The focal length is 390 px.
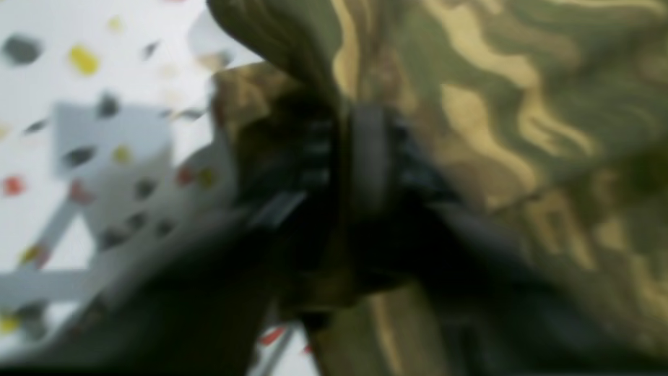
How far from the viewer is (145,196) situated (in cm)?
17.2

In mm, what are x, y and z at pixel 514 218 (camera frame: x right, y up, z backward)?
(82, -13, -173)

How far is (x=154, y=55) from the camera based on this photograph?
17.2 centimetres

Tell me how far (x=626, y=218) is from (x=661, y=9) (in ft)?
0.346

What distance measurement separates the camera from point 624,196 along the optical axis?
18.4cm

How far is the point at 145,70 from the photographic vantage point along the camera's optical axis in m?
0.172

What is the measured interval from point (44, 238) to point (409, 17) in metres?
0.186

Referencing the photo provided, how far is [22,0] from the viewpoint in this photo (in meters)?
0.167

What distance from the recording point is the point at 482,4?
0.613 feet

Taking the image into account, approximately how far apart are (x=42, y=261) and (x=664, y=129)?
0.919 feet

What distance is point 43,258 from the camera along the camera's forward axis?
16.9cm

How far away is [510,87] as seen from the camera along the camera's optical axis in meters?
0.173

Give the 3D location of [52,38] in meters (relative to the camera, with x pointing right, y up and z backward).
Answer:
(-0.119, 0.063, -0.168)

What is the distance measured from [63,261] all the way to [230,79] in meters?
0.102

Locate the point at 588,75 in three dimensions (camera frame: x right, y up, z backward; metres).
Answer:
(0.123, 0.054, -0.179)

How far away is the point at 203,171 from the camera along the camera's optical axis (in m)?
0.174

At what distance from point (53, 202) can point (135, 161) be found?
0.036m

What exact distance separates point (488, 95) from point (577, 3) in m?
0.074
